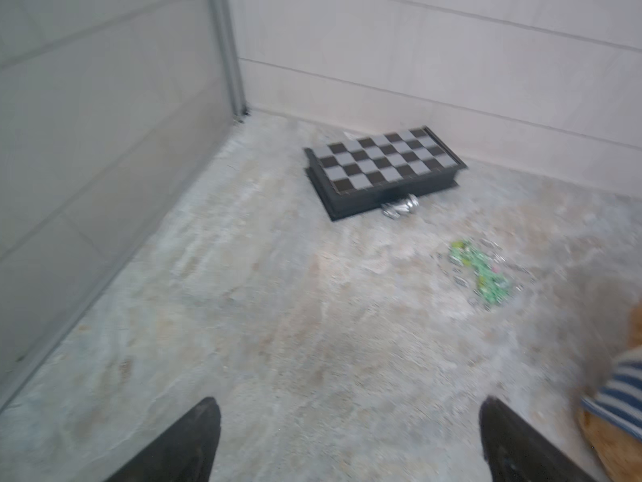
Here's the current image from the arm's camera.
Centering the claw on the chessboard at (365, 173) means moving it 32 mm right and 8 mm up.
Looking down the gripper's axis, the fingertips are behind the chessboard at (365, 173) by 366 mm.
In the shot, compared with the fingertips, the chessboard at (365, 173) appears higher.
